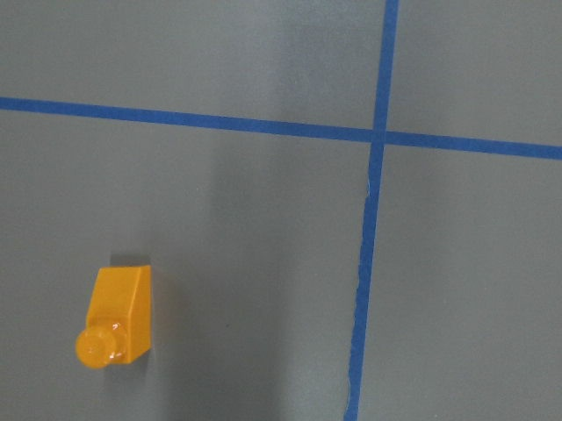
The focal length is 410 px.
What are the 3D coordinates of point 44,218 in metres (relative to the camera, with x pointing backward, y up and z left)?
(-0.316, -0.008, 0.185)

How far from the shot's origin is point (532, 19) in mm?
307

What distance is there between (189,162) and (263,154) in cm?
5.8

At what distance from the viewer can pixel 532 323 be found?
11.73 inches

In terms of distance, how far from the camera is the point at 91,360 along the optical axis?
0.831 feet

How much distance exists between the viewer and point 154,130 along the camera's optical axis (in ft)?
1.035

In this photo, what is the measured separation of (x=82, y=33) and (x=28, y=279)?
0.198 m

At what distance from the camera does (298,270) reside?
1.005 ft

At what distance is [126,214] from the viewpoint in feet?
1.028

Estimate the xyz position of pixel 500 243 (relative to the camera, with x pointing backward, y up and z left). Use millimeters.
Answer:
(-301, -25, -162)

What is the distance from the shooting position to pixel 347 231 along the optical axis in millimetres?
306

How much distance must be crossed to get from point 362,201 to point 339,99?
8.0cm

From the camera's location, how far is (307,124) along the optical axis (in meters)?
0.311

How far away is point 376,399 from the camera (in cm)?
30.0

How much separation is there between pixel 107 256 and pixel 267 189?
13.4cm

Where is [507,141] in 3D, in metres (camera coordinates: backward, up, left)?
(-0.305, 0.051, -0.169)

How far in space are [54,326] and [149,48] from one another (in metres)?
0.228

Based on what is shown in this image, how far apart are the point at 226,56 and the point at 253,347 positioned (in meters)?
0.225
